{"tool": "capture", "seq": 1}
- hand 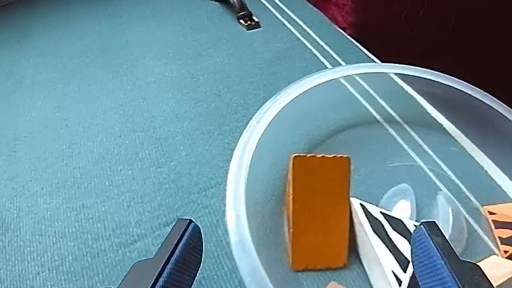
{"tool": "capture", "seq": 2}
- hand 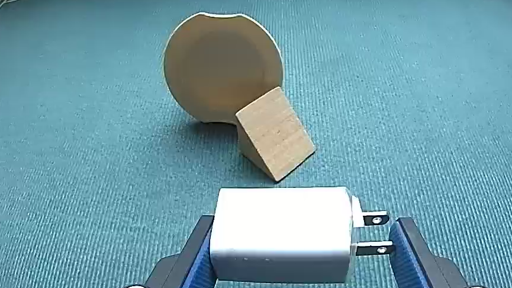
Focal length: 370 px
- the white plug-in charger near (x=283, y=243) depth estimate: 10.2 centimetres
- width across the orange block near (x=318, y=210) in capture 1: 3.2 centimetres
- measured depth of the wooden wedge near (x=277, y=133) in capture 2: 18.3 centimetres
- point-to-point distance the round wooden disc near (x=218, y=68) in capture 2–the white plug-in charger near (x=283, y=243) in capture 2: 11.6 centimetres
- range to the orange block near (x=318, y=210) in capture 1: 17.6 centimetres
